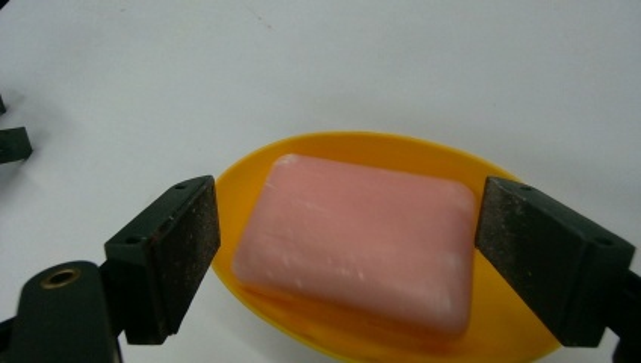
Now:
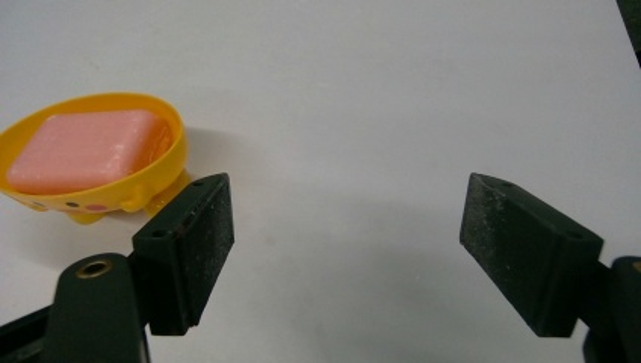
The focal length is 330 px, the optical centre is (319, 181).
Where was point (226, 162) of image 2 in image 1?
hidden
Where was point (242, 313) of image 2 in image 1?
out of view
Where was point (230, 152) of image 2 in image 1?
hidden
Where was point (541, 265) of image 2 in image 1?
on the gripper
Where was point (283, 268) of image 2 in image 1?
out of view
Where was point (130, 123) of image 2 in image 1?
[450, 206]
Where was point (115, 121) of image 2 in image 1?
[419, 196]
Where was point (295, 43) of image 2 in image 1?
[607, 18]
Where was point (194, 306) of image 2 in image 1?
on the gripper
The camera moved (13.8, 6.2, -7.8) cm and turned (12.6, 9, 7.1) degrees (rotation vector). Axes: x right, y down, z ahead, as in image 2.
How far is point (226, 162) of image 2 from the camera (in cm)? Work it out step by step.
Match in image 1: hidden, so can't triangulate
Depth by eye: about 23.1 cm
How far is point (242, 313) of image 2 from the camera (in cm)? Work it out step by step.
Match in image 1: out of view, so can't triangulate
Depth by eye: about 17.2 cm
